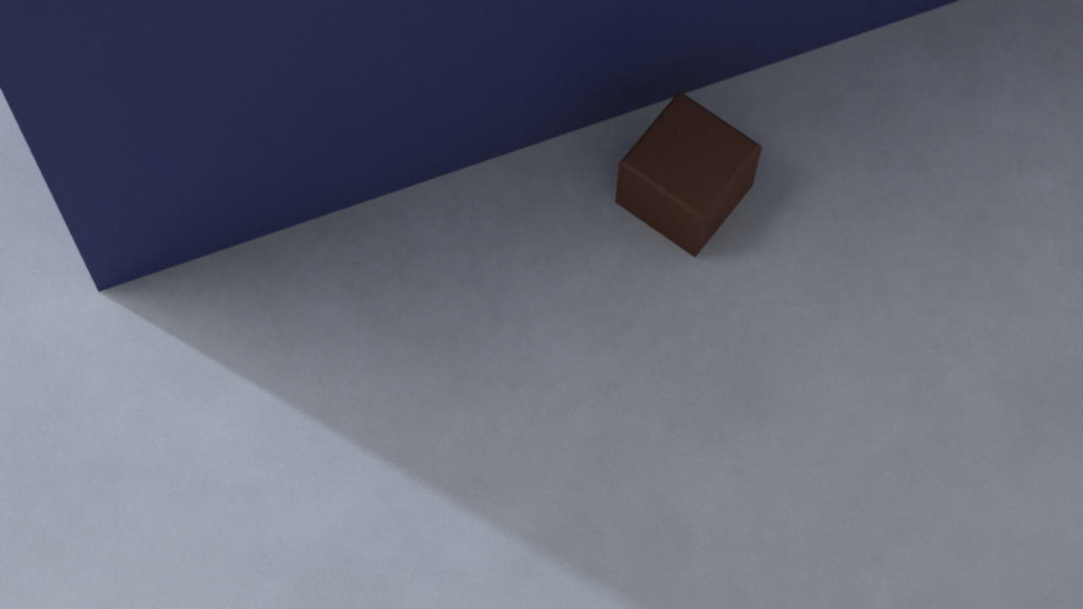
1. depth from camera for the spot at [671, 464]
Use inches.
27.3
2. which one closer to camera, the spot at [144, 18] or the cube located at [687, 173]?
spot at [144, 18]
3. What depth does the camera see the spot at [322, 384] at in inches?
27.6
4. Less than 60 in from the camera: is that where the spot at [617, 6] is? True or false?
True
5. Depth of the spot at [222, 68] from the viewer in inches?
24.1
